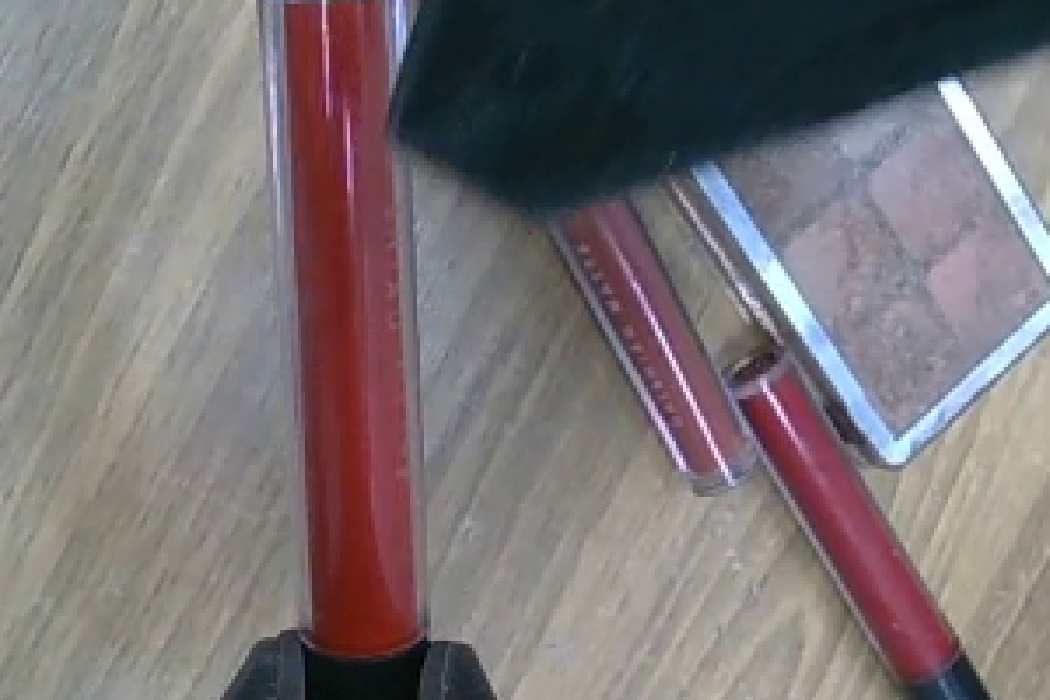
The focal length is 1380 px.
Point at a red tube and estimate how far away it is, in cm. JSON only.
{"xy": [327, 12], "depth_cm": 11.6}
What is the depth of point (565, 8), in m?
0.074
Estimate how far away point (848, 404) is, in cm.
23.4
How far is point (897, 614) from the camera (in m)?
0.242
